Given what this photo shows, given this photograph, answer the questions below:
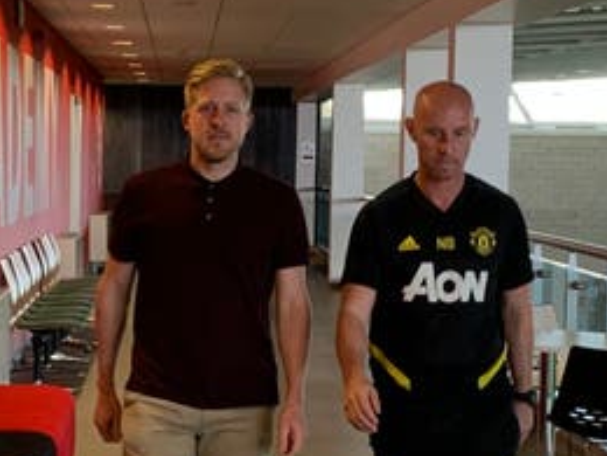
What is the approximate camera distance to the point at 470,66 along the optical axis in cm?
1050

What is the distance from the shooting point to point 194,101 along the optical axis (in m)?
3.99

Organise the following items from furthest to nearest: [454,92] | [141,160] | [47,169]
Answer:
[141,160] → [47,169] → [454,92]

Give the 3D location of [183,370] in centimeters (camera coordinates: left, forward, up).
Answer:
(29, 396, -34)

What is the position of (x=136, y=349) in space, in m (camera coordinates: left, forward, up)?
(0.41, 4.04, -0.30)

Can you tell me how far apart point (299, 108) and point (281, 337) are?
21.5 meters

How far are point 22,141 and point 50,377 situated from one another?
1843 mm

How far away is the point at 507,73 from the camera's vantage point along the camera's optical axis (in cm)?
1058

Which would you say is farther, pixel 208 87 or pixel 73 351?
pixel 73 351

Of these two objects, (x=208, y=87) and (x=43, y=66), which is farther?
(x=43, y=66)

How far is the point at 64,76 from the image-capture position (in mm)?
16805

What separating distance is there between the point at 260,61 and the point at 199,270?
15.3 meters

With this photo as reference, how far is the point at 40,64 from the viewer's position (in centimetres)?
1393

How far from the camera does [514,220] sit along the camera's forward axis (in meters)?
4.02

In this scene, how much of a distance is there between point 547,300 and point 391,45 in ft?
14.4

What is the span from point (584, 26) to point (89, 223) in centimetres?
746

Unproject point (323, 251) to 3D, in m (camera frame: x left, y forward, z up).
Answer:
(-0.28, 23.01, -0.33)

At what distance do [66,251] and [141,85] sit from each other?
31.7 ft

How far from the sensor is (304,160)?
25.4 m

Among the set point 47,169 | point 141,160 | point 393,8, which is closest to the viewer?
point 393,8

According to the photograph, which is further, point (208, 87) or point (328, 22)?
point (328, 22)

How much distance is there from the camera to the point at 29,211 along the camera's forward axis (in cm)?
1299

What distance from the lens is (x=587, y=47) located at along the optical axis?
68.2ft
